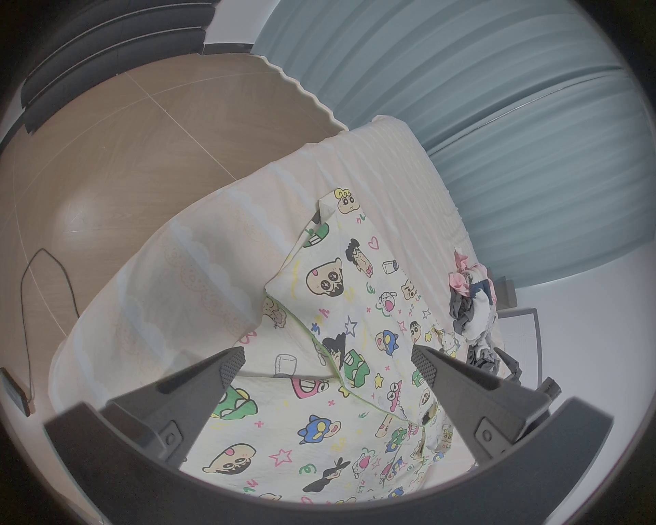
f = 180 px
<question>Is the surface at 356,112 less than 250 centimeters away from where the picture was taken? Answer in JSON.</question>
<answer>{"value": true}</answer>
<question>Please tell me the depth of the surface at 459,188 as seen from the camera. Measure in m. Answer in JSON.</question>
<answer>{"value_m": 1.087}</answer>
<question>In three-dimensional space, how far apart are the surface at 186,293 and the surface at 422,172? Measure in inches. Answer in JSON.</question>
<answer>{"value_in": 33.3}</answer>
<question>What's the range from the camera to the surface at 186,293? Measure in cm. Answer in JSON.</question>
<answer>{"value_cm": 12.8}</answer>
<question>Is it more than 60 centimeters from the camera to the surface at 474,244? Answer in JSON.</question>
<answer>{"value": true}</answer>
